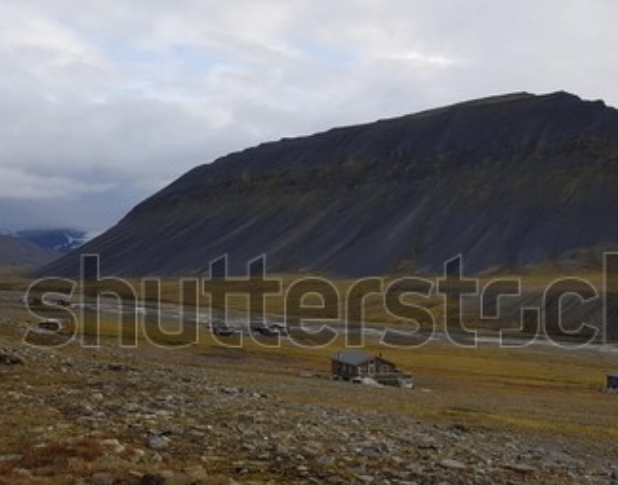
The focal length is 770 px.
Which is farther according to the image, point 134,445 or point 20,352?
point 20,352

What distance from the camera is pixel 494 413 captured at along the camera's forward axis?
162ft

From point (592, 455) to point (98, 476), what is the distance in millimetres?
26169

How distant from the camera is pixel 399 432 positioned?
29778mm

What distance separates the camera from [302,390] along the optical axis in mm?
50693

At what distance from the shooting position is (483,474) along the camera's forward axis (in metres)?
22.3

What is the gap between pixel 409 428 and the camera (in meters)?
31.9

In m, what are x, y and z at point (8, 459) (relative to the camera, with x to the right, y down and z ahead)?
(-6.44, 4.67, 16.47)

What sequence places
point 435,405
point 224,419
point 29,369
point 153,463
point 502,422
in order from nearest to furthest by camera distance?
point 153,463, point 224,419, point 29,369, point 502,422, point 435,405

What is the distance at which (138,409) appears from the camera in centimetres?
2581

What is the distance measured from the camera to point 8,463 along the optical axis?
16.1 meters

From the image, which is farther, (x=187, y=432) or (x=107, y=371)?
(x=107, y=371)

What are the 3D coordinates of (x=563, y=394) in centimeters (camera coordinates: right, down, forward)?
(2462, 1468, 7259)

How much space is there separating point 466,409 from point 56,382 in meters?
28.2

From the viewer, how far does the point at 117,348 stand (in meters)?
71.8

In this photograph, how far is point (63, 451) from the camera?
17.4 metres

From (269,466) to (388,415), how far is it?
62.6 ft

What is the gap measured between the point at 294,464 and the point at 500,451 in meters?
11.8

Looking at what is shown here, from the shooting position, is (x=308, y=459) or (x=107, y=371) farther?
(x=107, y=371)

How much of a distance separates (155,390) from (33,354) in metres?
10.1

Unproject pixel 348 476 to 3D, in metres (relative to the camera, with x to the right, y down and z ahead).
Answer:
(1.04, 6.20, 19.93)

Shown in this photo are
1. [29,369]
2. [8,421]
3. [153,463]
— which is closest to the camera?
[153,463]

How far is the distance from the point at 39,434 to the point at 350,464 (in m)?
8.37
